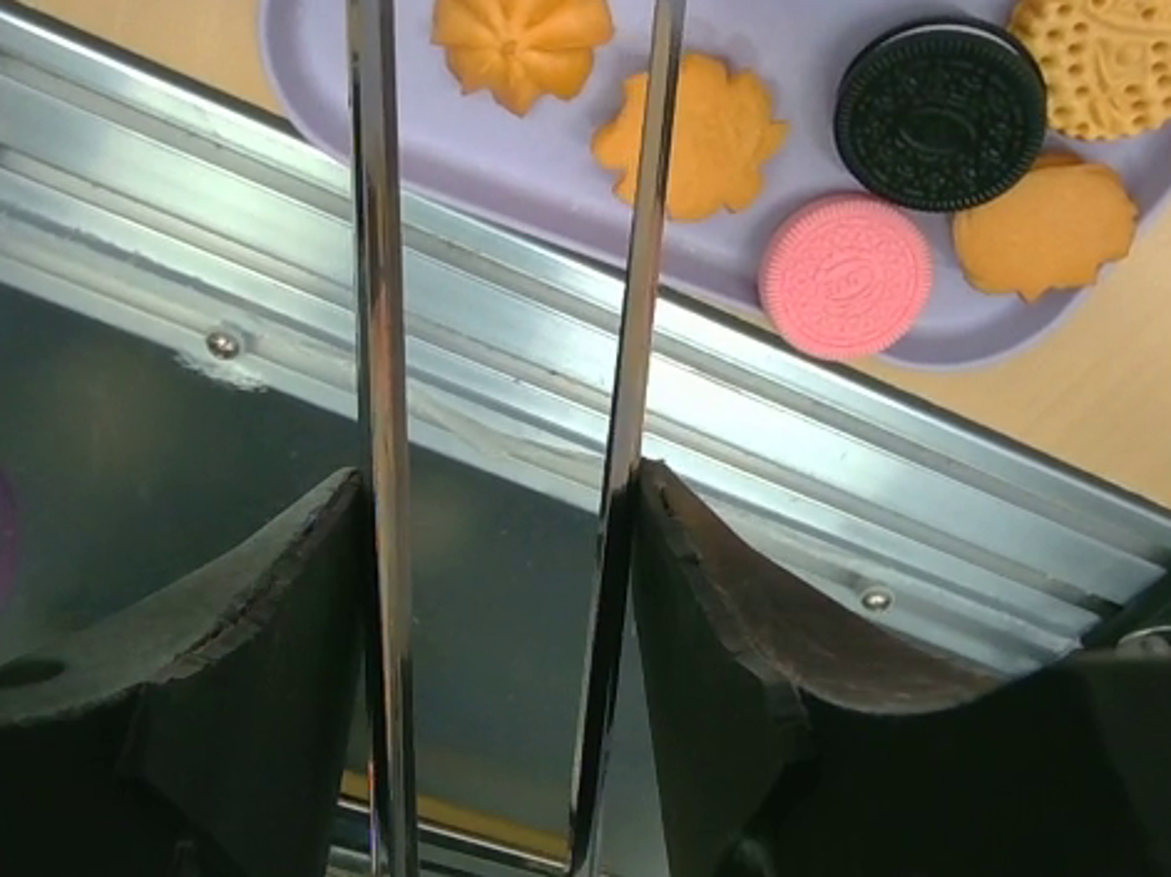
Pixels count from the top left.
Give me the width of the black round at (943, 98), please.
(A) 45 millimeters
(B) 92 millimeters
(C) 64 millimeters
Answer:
A
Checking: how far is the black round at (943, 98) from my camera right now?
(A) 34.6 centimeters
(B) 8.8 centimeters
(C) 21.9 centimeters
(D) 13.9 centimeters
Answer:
C
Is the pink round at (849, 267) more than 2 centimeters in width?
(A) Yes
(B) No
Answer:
A
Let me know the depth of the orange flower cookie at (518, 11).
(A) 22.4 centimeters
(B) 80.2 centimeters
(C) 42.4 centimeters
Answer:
A
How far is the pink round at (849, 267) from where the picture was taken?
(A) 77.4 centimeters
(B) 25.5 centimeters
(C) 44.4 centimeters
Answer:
B
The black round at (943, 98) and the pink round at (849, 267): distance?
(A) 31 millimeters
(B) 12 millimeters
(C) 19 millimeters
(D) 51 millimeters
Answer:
D
